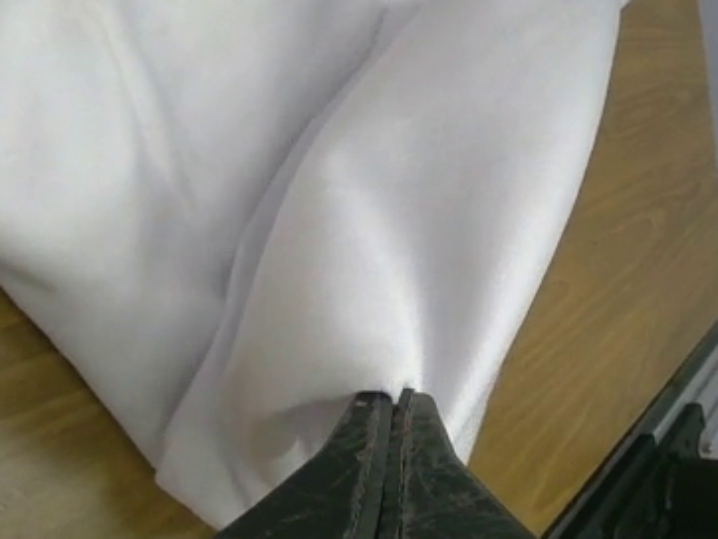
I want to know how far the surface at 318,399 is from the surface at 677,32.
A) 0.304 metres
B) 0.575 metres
B
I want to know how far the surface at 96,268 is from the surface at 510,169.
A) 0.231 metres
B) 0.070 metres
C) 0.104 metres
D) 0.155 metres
C
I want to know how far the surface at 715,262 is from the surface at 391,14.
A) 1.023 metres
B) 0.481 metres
B
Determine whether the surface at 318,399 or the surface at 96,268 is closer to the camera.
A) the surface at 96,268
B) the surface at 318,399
B
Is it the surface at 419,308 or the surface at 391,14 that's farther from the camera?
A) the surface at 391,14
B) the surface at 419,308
A
